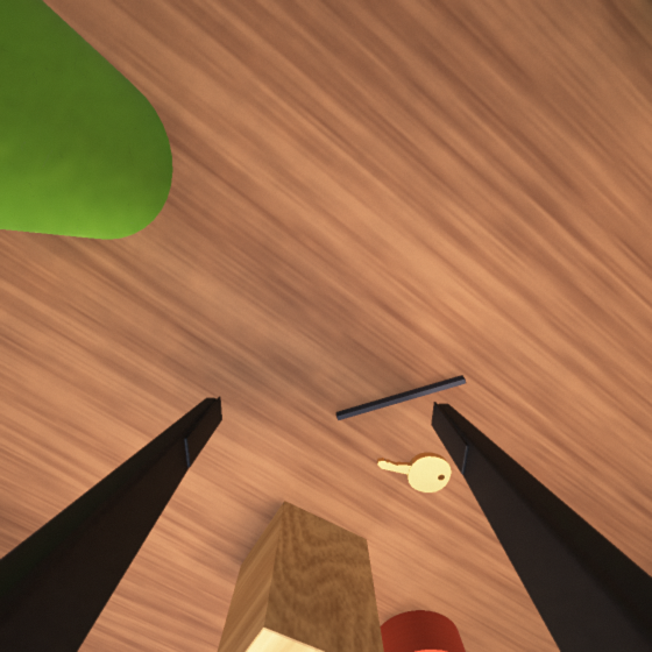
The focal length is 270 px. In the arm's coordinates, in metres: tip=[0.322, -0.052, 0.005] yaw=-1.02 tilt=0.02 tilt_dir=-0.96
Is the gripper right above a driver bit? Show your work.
Driver bit: pixel (401, 397)
Spot straight below the gripper: (326, 385)
Offset right in the image ≈ 0.040 m
Offset up in the image ≈ -0.004 m
Image right, in the arm's axes = (cos(yaw), sin(yaw)) = (cos(-1.02), sin(-1.02)) = (0.523, -0.852)
Image up, in the arm's axes = (-sin(yaw), cos(yaw)) = (0.852, 0.523)
Move = offset right × image right + offset up × image up = 0.040 × (0.523, -0.852) + (-0.004) × (0.852, 0.523) = (0.018, -0.036) m
New position = tip + move = (0.322, -0.052) + (0.018, -0.036) = (0.340, -0.088) m
Length of the move = √(0.018² + (-0.036)²) = 0.040 m
Lined up (within 0.02 m)? 0.040 ≥ 0.02, so no
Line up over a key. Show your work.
Key: pixel (422, 470)
Spot straight below the gripper: (326, 385)
Offset right in the image ≈ 0.055 m
Offset up in the image ≈ -0.050 m
Image right, in the arm's axes = (cos(yaw), sin(yaw)) = (cos(-1.02), sin(-1.02)) = (0.523, -0.852)
Image up, in the arm's axes = (-sin(yaw), cos(yaw)) = (0.852, 0.523)
Move = offset right × image right + offset up × image up = 0.055 × (0.523, -0.852) + (-0.050) × (0.852, 0.523) = (-0.014, -0.073) m
New position = tip + move = (0.322, -0.052) + (-0.014, -0.073) = (0.308, -0.125) m
Length of the move = √((-0.014)² + (-0.073)²) = 0.074 m
Lined up before moving (within 0.02 m)? 0.074 ≥ 0.02, so no
